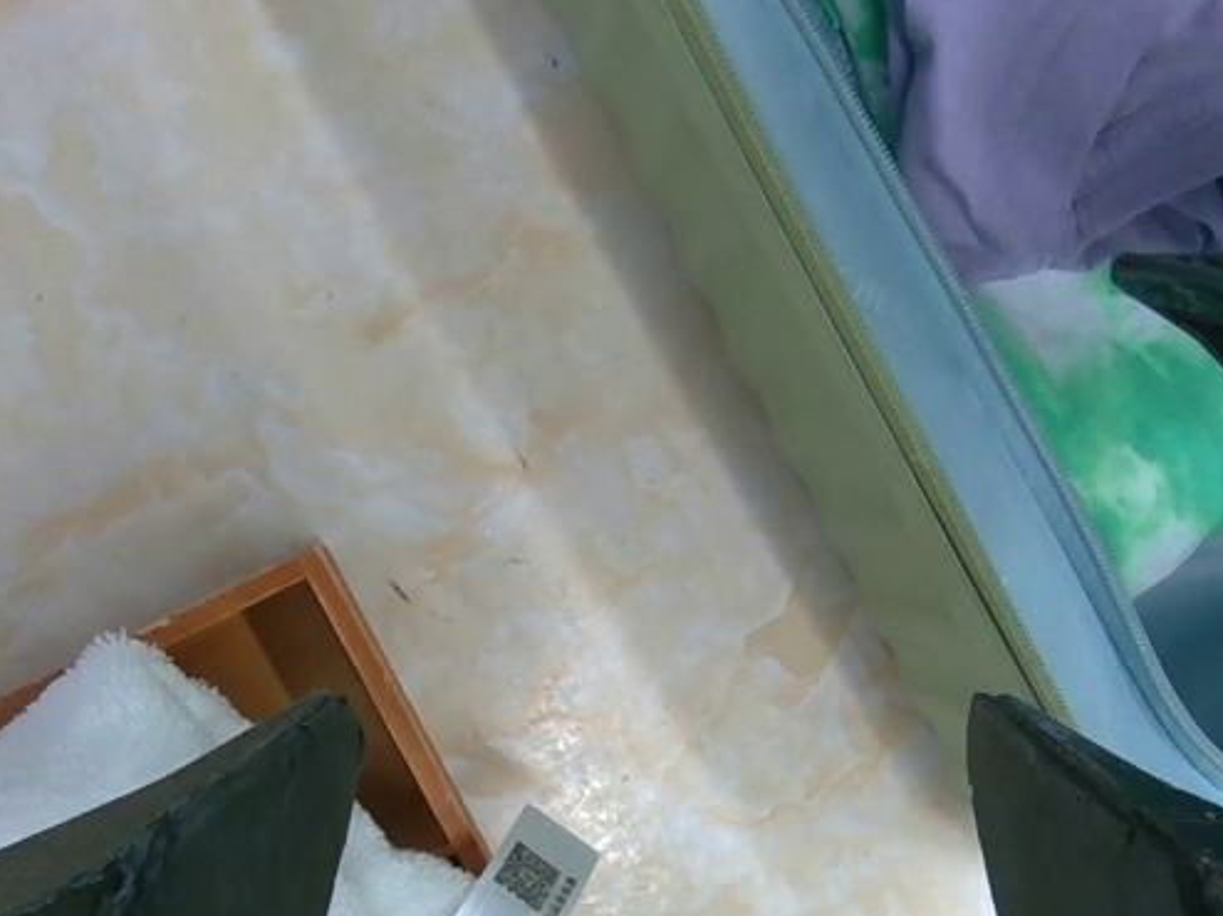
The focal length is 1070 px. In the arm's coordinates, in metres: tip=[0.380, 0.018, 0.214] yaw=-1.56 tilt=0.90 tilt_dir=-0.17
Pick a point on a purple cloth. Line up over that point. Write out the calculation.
Purple cloth: pixel (1125, 122)
Where the gripper would land: (520, 651)
Gap right in the picture ≈ 0.153 m
Gap up in the picture ≈ 0.146 m
Picture right, in the arm's axes = (cos(yaw), sin(yaw)) = (cos(-1.56), sin(-1.56)) = (0.011, -1.000)
Picture up, in the arm's axes = (-sin(yaw), cos(yaw)) = (1.000, 0.011)
Move = gap right × picture right + gap up × picture up = 0.153 × (0.011, -1.000) + 0.146 × (1.000, 0.011) = (0.148, -0.151) m
Target = tip + move = (0.380, 0.018) + (0.148, -0.151) = (0.528, -0.133) m
Distance to move = √(0.148² + (-0.151)²) = 0.211 m
Lined up before the move (within 0.02 m)? 0.211 ≥ 0.02, so no
